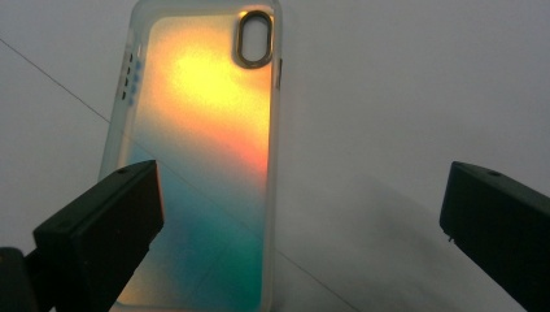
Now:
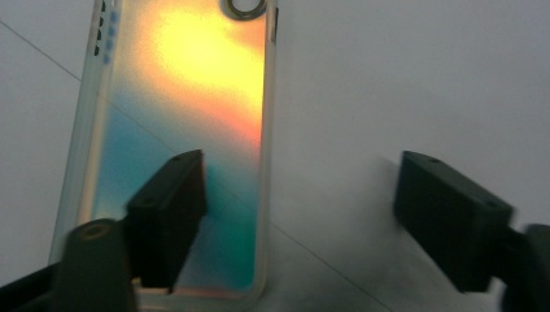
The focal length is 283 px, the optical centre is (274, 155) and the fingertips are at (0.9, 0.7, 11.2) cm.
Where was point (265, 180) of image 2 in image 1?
[271, 210]
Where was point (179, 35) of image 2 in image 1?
[195, 81]
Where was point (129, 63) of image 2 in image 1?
[150, 105]
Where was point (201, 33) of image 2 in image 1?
[214, 79]
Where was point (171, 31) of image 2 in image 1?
[189, 78]
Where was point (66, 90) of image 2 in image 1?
[96, 130]
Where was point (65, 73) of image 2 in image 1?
[96, 115]
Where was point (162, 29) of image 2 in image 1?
[181, 76]
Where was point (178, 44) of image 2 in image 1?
[194, 89]
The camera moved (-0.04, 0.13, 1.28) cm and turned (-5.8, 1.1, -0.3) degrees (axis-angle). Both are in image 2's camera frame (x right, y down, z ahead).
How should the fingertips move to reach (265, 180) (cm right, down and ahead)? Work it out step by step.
In image 1: (271, 210)
Lens distortion: small
Corrected for the turn = (271, 210) rotated by (5.8, -1.1, 0.3) degrees = (265, 181)
Parallax in y = 181 - 180 = 1 px, too small to triangulate
Depth by eye ~ 10.7 cm
Right of the camera = (x - centre x) * depth / focal length = (265 - 274) * 10.7 / 283 = -0.3 cm
Down from the camera = (y - centre y) * depth / focal length = (180 - 155) * 10.7 / 283 = 0.9 cm
From the fingertips = (right, down, depth) - fingertips = (-0.3, 0.9, 10.7) - (0.9, 0.7, 11.2) = (-1.2, 0.2, -0.5) cm
Between the fingers? yes
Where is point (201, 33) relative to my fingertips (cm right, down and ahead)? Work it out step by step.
In image 1: (214, 79)
Lens distortion: small
Corrected for the turn = (214, 79) rotated by (5.8, -1.1, 0.3) degrees = (207, 47)
Parallax in y = 47 - 33 = 14 px
Pixels from centre = 47 - 155 = -108 px
Depth = (focal length * move down - pixels from centre * move ahead) / parallax = (283 * 0.13 - (-108) * 1.28) / 14 = (36.79 - (-138.24)) / 14 = 175.03 / 14 = 12.5 cm
Right of the camera = (x - centre x) * depth / focal length = (201 - 274) * 12.5 / 283 = -3.2 cm
Down from the camera = (y - centre y) * depth / focal length = (33 - 155) * 12.5 / 283 = -5.4 cm
From the fingertips = (right, down, depth) - fingertips = (-3.2, -5.4, 12.5) - (0.9, 0.7, 11.2) = (-4.1, -6.1, 1.3) cm
Between the fingers? no
